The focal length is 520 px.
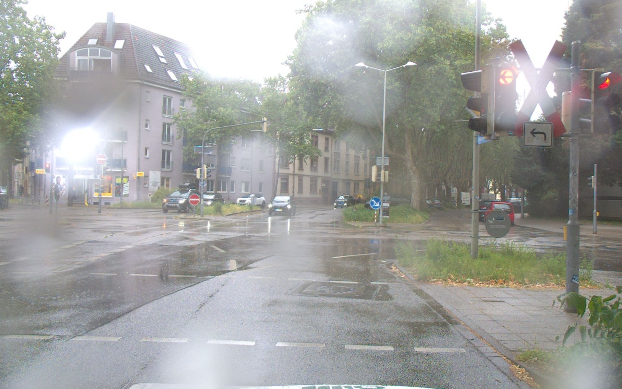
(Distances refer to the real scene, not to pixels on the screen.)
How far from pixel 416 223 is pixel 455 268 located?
17.7 meters

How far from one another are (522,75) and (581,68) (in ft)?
2.55

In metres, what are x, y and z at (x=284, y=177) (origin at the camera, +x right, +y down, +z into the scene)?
(-4.49, -1.86, 75.18)

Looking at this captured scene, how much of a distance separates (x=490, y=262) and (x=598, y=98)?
4.31 metres

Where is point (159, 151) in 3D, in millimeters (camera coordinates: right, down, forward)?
(-16512, -3976, 55093)

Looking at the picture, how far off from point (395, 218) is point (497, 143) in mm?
25382

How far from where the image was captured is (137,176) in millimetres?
52656

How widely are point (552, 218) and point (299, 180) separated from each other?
43.8 metres

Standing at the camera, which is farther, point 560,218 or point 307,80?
point 560,218

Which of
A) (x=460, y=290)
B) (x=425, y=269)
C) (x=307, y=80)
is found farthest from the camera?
(x=307, y=80)

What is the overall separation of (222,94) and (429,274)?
5774 cm

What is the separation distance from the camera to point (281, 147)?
64743mm

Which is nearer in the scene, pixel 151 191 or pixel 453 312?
pixel 453 312

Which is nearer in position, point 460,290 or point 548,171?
point 460,290

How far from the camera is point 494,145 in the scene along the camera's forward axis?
7202 mm

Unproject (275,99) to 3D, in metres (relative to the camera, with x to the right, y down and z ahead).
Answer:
(-5.01, -10.71, 63.80)

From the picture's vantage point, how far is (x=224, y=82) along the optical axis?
5386cm

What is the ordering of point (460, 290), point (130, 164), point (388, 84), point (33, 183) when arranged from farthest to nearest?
point (33, 183)
point (130, 164)
point (388, 84)
point (460, 290)

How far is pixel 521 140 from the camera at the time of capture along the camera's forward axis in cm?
709

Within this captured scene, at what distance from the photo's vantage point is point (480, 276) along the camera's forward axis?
9.41 metres

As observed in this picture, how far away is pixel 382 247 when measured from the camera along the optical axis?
2753 cm

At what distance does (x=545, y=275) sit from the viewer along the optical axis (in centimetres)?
948

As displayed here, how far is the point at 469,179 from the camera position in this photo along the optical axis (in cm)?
733
